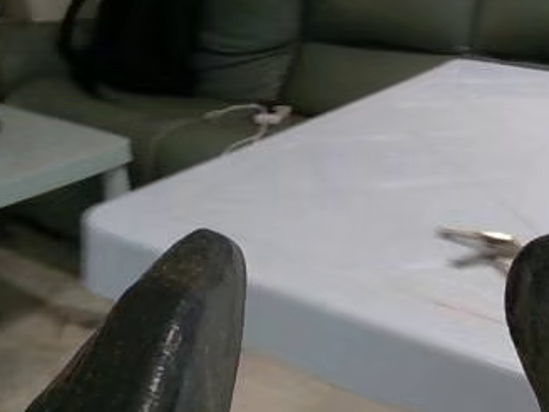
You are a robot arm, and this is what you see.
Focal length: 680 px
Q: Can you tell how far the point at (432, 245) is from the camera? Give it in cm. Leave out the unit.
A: 39.3
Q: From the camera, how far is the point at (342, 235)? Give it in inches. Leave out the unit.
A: 15.8
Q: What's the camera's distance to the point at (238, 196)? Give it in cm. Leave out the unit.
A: 45.0
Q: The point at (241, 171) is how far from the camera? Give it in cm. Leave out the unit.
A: 49.4
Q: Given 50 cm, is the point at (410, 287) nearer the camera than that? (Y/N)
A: Y
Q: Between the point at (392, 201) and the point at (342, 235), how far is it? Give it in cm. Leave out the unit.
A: 6.9
